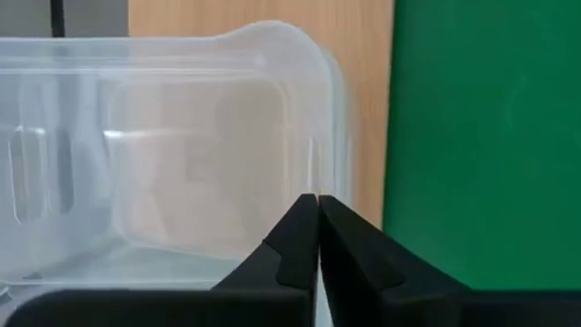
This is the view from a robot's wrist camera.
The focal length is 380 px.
Depth estimate for the spot at (x=394, y=94), please. I need it in cm.
26.9 centimetres
Depth estimate for the spot at (x=233, y=176), please. I need it in cm.
27.3 centimetres
Depth estimate for the spot at (x=532, y=281), please. I need it in cm.
25.7 centimetres
Depth estimate for the spot at (x=484, y=183), please. I need it in cm.
25.8 centimetres
Depth estimate for the spot at (x=287, y=99), please. I need it in cm.
25.6 centimetres
Depth estimate for the spot at (x=464, y=326), please. I need it in cm.
3.7 centimetres
